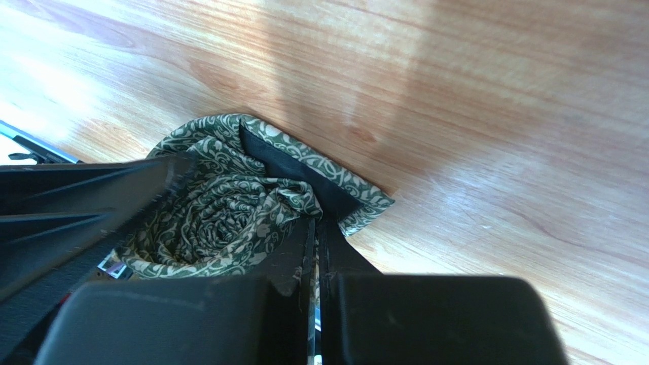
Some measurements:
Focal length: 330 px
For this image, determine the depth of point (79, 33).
12.2 cm

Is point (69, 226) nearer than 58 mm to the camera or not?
no

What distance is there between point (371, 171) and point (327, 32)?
4.8 cm

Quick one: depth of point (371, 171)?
10.5 cm

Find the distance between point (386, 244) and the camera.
15.2 cm

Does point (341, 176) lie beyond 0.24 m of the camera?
no

